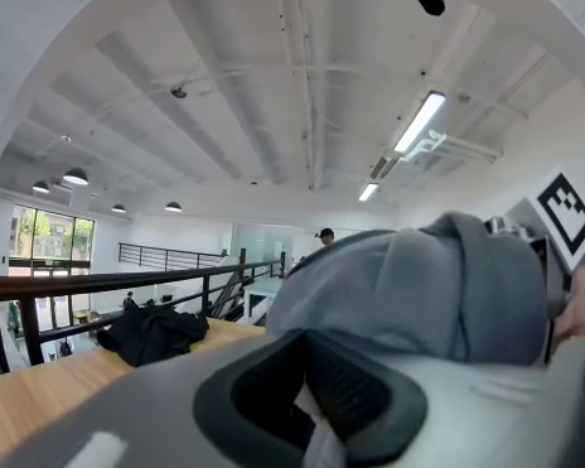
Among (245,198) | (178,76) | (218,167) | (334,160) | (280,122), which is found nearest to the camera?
(178,76)

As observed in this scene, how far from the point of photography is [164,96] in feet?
8.794

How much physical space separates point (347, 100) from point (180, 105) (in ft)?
9.984

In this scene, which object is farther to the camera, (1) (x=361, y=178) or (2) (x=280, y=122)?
(1) (x=361, y=178)

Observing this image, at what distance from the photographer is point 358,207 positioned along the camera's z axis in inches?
223.22

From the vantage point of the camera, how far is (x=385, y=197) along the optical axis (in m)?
5.484

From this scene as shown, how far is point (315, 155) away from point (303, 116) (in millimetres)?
1200

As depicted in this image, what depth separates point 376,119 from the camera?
8.861 feet

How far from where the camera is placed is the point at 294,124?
3338mm

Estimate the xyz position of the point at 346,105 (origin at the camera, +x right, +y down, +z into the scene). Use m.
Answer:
(0.815, -2.004, 2.556)

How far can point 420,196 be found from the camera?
4.329m

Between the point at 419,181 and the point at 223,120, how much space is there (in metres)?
4.680

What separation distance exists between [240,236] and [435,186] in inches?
230.91

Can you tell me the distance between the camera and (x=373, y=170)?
344.2 cm

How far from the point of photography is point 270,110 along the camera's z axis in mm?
3008

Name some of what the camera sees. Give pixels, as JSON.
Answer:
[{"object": "black railing", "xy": [81, 285]}]

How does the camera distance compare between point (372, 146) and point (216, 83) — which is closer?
point (216, 83)

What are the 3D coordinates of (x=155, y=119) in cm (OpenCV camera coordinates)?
(-291.8, -243.0, 320.4)
